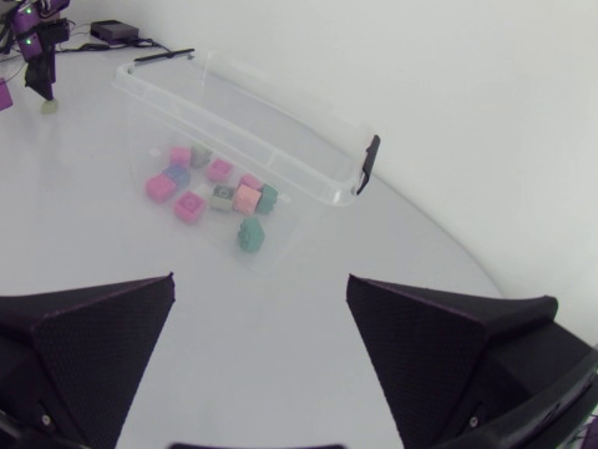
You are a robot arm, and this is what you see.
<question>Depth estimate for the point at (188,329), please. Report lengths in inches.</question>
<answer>About 10.4 inches.</answer>
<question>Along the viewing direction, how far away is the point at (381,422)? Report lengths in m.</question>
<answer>About 0.270 metres.</answer>
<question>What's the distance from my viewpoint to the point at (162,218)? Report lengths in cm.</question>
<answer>About 34.2 centimetres.</answer>
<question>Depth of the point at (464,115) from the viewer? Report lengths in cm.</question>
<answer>About 48.8 centimetres.</answer>
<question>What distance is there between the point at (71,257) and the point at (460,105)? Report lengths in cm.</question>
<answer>About 70.4 centimetres.</answer>
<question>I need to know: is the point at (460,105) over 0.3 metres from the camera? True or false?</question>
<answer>True.</answer>
